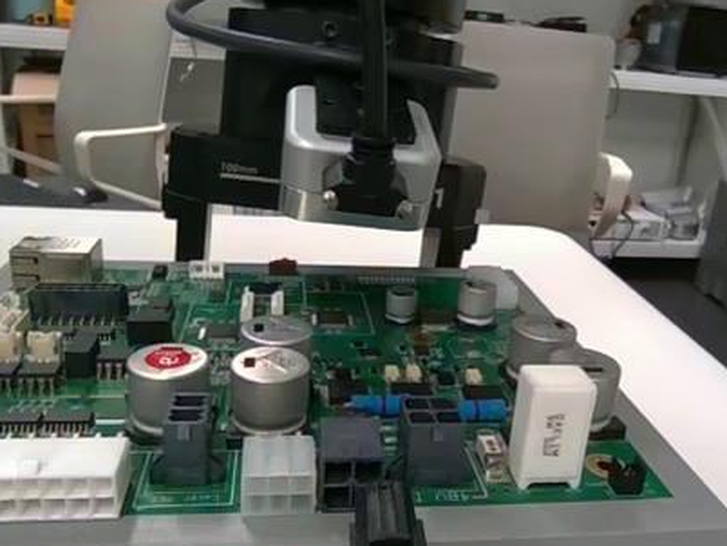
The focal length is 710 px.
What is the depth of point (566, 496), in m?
0.15
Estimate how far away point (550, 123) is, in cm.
185.2
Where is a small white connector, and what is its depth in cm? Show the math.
Pixel: (87, 478)
Endpoints: (55, 440), (55, 519)
Span in the image = 519 − 440 = 79 px
True span ≈ 1.5 cm
Depth = focal length × true span / span in the image = 710 × 1.5 / 79 = 13.5 cm
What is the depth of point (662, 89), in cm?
276.7
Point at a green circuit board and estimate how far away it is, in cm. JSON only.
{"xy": [351, 333], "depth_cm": 21.4}
